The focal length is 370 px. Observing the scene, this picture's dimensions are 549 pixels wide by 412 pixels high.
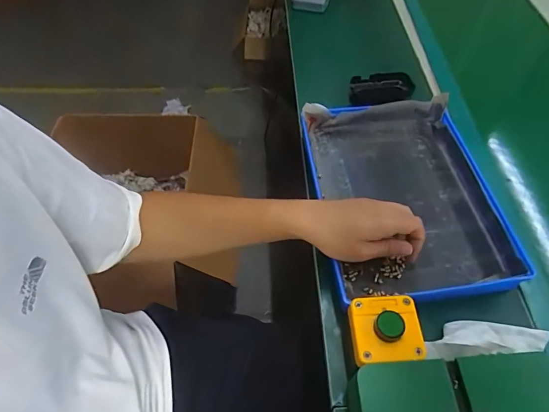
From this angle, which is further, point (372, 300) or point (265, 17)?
point (265, 17)

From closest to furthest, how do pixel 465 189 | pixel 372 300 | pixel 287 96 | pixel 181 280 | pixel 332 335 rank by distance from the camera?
1. pixel 372 300
2. pixel 332 335
3. pixel 465 189
4. pixel 181 280
5. pixel 287 96

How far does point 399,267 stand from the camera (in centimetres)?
45.3

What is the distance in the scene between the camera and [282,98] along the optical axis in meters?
1.76

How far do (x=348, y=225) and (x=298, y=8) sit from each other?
0.66 m

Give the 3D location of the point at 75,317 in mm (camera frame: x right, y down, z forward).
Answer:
(-191, 109, 371)

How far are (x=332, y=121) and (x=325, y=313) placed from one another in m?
0.31

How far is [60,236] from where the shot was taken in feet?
1.11

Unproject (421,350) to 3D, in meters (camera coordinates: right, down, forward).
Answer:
(0.145, 0.142, 0.347)

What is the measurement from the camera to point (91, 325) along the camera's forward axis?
0.41 m

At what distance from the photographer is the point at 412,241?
0.41 meters

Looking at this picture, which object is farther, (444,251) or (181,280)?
(181,280)

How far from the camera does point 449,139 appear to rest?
57.1 cm

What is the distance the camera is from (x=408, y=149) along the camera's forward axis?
23.09 inches

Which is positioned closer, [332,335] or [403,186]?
[332,335]

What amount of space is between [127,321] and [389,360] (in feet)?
1.27

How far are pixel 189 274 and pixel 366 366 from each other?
0.65 m

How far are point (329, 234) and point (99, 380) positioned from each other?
29.8cm

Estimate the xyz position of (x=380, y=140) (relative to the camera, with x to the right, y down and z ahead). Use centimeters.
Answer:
(17.3, -10.4, 59.3)

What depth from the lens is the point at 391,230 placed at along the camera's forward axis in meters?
0.40

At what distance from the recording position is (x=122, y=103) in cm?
178.5

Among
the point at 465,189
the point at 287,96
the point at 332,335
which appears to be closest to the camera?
the point at 332,335

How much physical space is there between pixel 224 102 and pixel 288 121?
415mm
